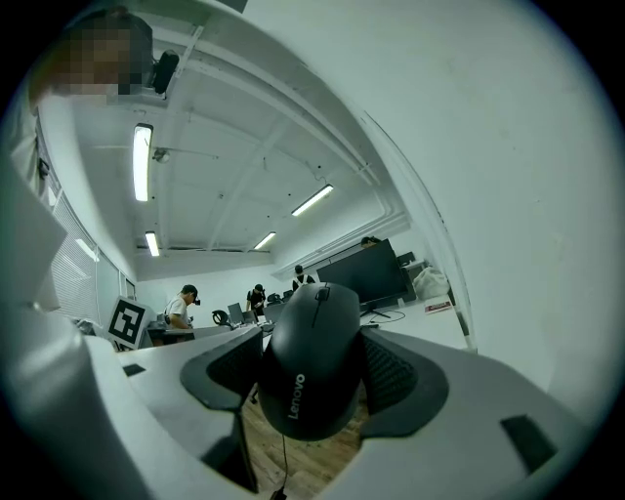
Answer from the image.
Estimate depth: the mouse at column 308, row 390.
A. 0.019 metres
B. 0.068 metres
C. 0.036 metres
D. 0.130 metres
B
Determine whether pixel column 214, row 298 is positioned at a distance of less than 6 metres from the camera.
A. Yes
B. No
A
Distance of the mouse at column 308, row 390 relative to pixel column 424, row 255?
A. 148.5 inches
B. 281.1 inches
A
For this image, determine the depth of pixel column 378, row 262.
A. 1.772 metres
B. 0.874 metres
B
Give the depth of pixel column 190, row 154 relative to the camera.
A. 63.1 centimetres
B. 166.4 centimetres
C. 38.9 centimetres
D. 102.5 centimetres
B
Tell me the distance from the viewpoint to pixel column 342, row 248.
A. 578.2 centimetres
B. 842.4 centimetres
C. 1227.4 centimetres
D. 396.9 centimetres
D
